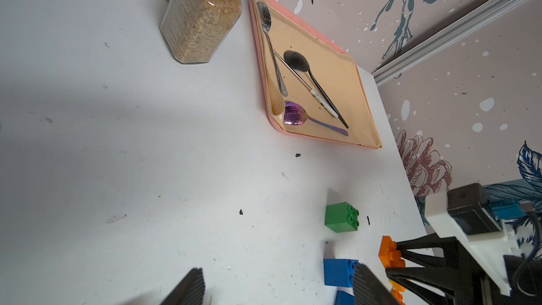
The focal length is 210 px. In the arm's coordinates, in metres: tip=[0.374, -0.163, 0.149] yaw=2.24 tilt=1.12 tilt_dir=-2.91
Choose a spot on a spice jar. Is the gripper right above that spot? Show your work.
Spice jar: pixel (200, 24)
Going straight down, the gripper lands at: (174, 274)
Offset right in the image ≈ -0.042 m, ignoring height (the point only appears right of the landing spot because of the viewpoint)
Offset up in the image ≈ 0.204 m
Image right, in the arm's axes = (cos(yaw), sin(yaw)) = (cos(2.24), sin(2.24)) = (-0.620, 0.784)
Image up, in the arm's axes = (-sin(yaw), cos(yaw)) = (-0.784, -0.620)
Move = offset right × image right + offset up × image up = -0.042 × (-0.620, 0.784) + 0.204 × (-0.784, -0.620) = (-0.134, -0.159) m
New position = tip + move = (0.374, -0.163) + (-0.134, -0.159) = (0.240, -0.322) m
Length of the move = √((-0.134)² + (-0.159)²) = 0.208 m
Lined up (within 0.02 m)? 0.208 ≥ 0.02, so no
